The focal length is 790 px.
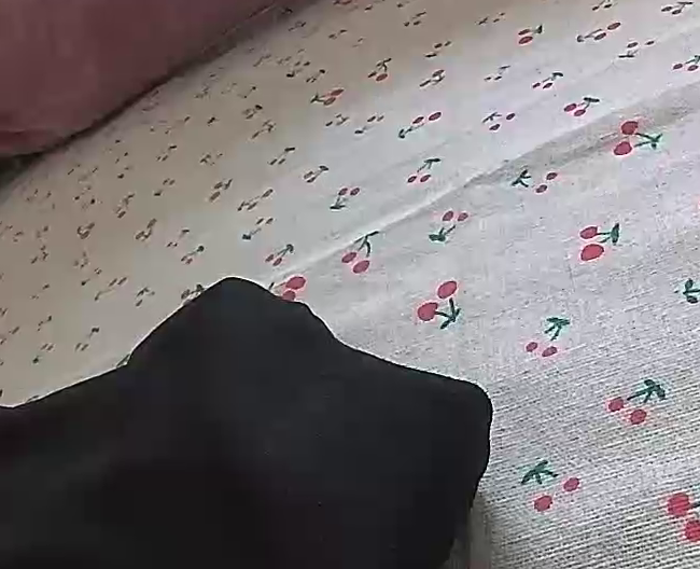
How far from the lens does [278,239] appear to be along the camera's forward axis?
30.4 cm

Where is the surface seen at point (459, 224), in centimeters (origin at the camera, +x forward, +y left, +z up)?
(24.3, -3.3, 1.8)

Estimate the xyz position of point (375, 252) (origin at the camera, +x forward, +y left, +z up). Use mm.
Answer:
(255, -8, 10)

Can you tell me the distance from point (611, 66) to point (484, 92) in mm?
53

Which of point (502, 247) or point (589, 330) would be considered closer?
point (589, 330)

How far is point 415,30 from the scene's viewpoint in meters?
0.40

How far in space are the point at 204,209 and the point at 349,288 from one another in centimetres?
14.4

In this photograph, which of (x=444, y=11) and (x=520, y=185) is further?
(x=444, y=11)

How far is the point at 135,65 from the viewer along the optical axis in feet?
1.93

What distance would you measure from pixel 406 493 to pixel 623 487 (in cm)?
4.3

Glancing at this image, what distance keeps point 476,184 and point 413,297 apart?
5.0 centimetres

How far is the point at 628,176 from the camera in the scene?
0.714 ft

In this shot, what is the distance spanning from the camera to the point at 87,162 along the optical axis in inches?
21.98

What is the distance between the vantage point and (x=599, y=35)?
29.2cm

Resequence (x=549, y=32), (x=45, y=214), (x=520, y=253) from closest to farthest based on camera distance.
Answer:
(x=520, y=253)
(x=549, y=32)
(x=45, y=214)

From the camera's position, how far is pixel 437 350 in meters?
0.20

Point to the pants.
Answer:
(197, 470)

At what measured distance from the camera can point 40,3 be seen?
0.57 meters
